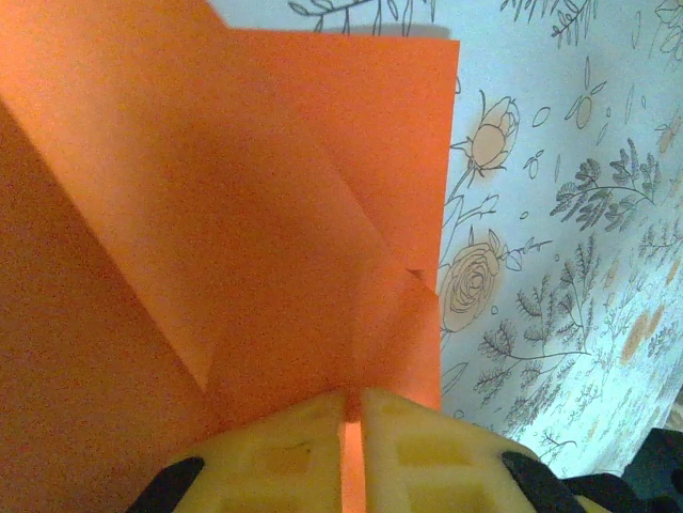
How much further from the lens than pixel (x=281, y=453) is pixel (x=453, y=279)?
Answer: 4.0 cm
